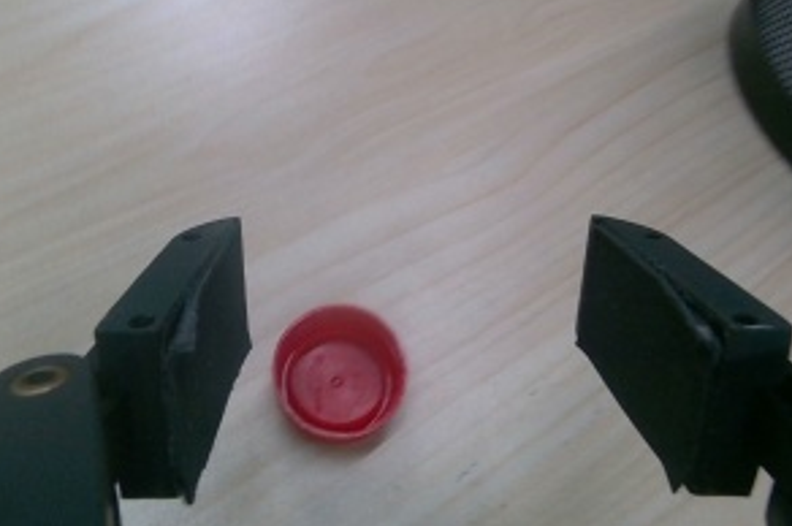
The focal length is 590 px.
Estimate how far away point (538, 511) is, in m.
0.138
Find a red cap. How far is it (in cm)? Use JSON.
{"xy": [340, 364], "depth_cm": 15.0}
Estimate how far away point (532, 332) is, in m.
0.164
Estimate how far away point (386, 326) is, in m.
0.146
